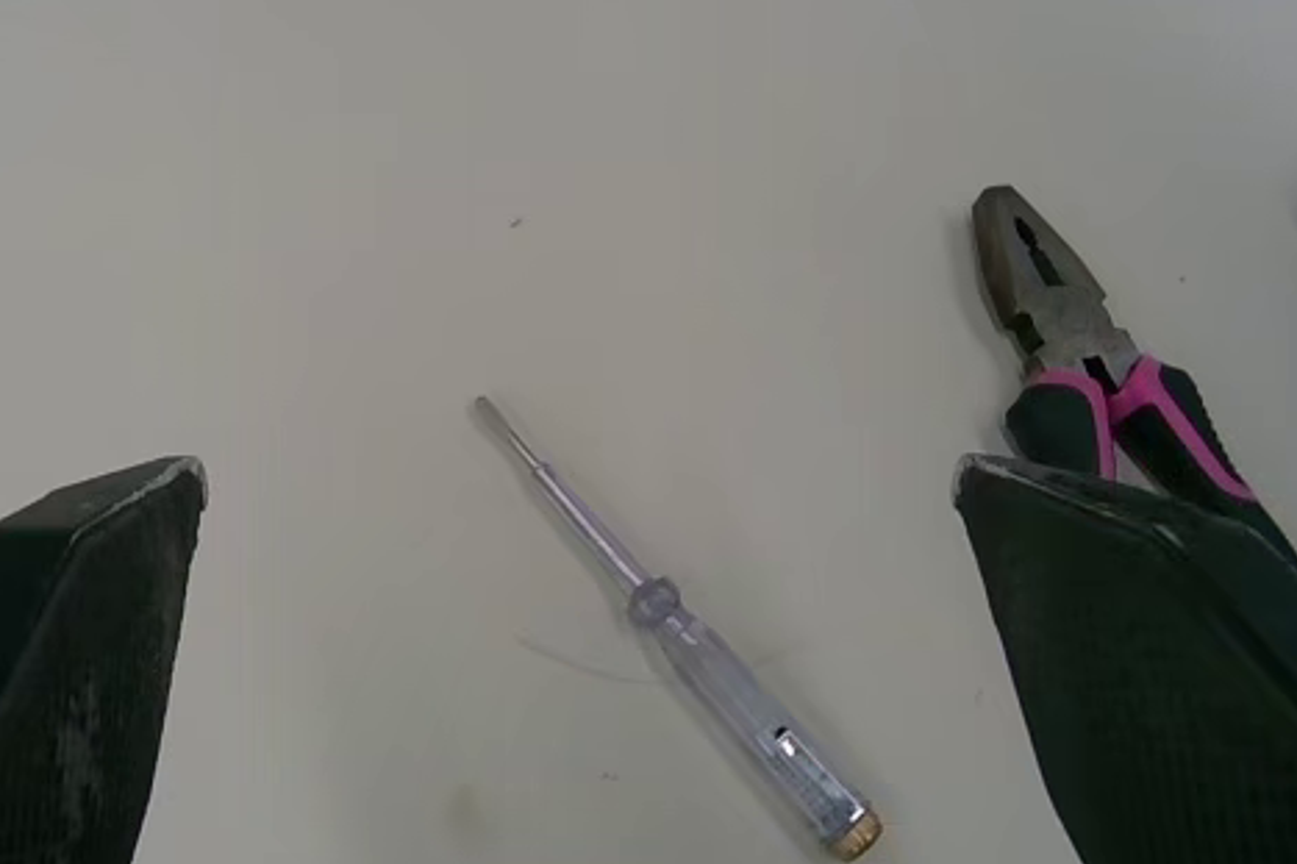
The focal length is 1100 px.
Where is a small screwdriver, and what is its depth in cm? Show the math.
Location: (684, 634)
Edges: (479, 401), (864, 851)
Size in pixels = √((864 - 479)² + (851 - 401)²) = 592 px
Actual size ≈ 13.5 cm
Distance from the camera = focal length · actual size / size in pixels = 1100 · 13.5 / 592 = 25.1 cm
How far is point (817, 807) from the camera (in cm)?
23.2
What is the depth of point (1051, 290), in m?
0.280
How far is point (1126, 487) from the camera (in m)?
0.084
